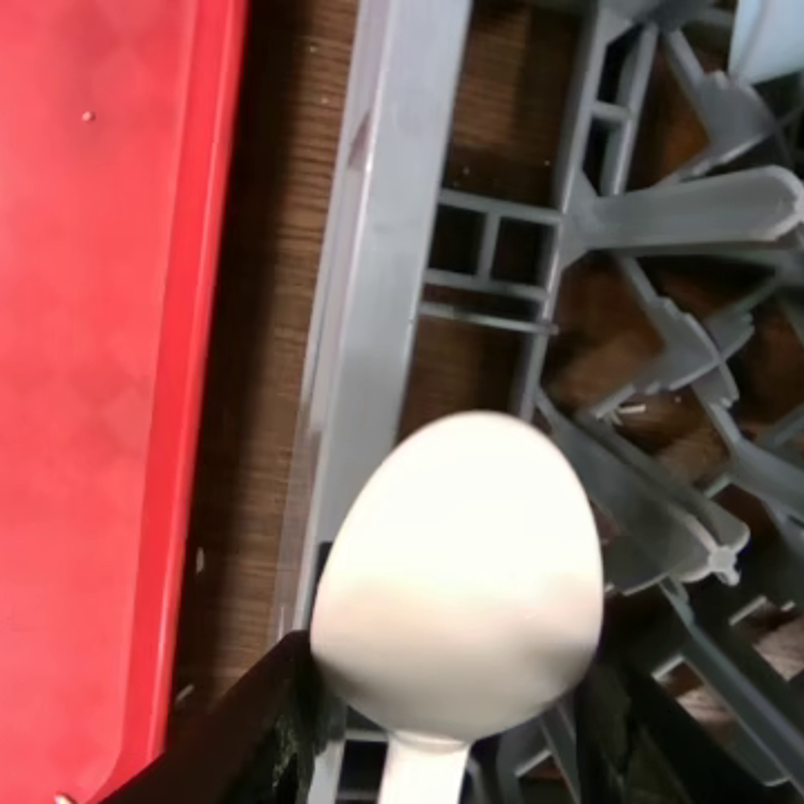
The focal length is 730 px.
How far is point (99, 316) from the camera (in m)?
0.18
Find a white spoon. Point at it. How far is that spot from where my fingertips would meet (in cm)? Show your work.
Where the fingertips would meet: at (445, 666), depth ≈ 9.5 cm
White spoon: at (456, 628), depth ≈ 8.9 cm
Ahead = object depth - fingertip depth = 8.9 - 9.5 = -0.6 cm
Right of the fingertips ≈ 0.1 cm
Down from the fingertips ≈ -0.7 cm
Total distance = sqrt(ahead^2 + right^2 + down^2) = sqrt((-0.6)^2 + 0.1^2 + (-0.7)^2) = 0.9 cm
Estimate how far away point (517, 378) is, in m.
0.18
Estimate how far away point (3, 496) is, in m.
0.18
